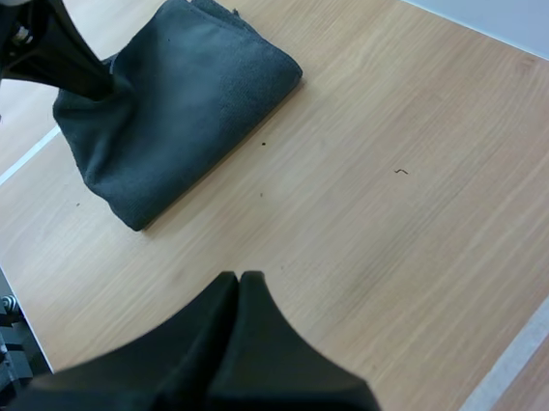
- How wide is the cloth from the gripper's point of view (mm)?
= 205
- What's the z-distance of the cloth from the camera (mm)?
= 340
